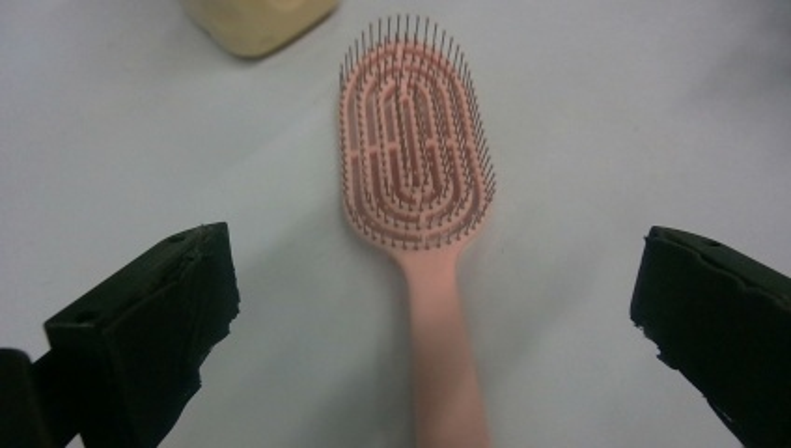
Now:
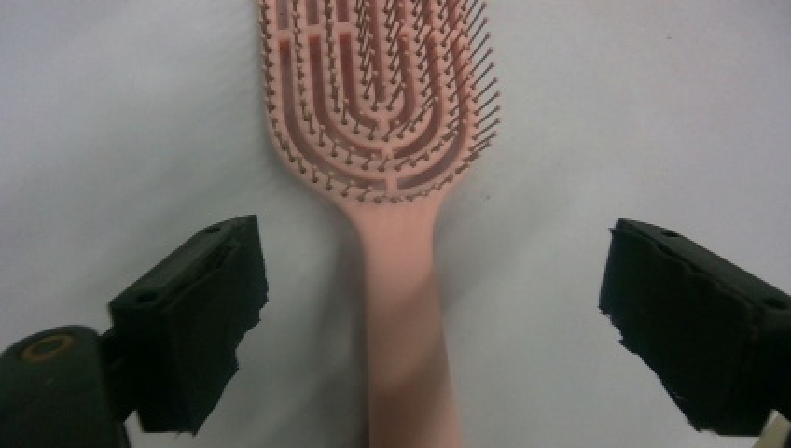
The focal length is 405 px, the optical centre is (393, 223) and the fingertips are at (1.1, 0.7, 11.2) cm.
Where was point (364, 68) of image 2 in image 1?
[406, 167]
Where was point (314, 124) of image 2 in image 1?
[373, 204]
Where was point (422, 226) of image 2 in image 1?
[448, 265]
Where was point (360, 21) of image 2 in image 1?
[402, 140]
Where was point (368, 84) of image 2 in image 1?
[408, 177]
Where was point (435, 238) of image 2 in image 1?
[459, 276]
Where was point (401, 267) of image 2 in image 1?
[434, 294]
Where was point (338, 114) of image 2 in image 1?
[389, 197]
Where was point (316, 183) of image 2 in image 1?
[375, 241]
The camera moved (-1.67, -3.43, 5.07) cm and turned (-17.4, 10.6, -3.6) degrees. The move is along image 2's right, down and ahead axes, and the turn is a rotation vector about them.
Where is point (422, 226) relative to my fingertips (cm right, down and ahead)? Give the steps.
Match in image 1: (448, 265)
Lens distortion: small
Without the rotation = (448, 265) rotated by (17.4, -10.6, 3.6) degrees = (374, 142)
Parallax in y = 142 − 226 = -84 px
Pixels from centre = 142 − 223 = -81 px
Depth = (focal length × move down − pixels from centre × move ahead) / parallax = (405 × (-3.43) − (-81) × 5.07) / (-84) = (-1389.15 − (-410.67)) / (-84) = -978.48 / (-84) = 11.6 cm
Right of the camera = (x − centre x) × depth / focal length = (422 − 393) × 11.6 / 405 = 0.8 cm
Down from the camera = (y − centre y) × depth / focal length = (226 − 223) × 11.6 / 405 = 0.1 cm
Offset = (right, down, depth) − fingertips = (0.8, 0.1, 11.6) − (1.1, 0.7, 11.2) = (-0.3, -0.6, 0.4) cm
Would the fingertips close on that exact spot? maybe
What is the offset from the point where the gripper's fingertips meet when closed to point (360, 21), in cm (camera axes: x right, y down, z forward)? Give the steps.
Match in image 1: (402, 140)
Lens distortion: small
Without the rotation = (402, 140) rotated by (17.4, -10.6, 3.6) degrees = (333, -5)
Parallax in x = 333 − 360 = -27 px
Pixels from centre = 333 − 393 = -60 px
Depth = (focal length × move right − pixels from centre × move ahead) / parallax = (405 × (-1.67) − (-60) × 5.07) / (-27) = (-676.35 − (-304.2)) / (-27) = -372.15 / (-27) = 13.8 cm
Right of the camera = (x − centre x) × depth / focal length = (360 − 393) × 13.8 / 405 = -1.1 cm
Down from the camera = (y − centre y) × depth / focal length = (21 − 223) × 13.8 / 405 = -6.9 cm
Offset = (right, down, depth) − fingertips = (-1.1, -6.9, 13.8) − (1.1, 0.7, 11.2) = (-2.2, -7.6, 2.6) cm
Would the fingertips close on that exact spot? no
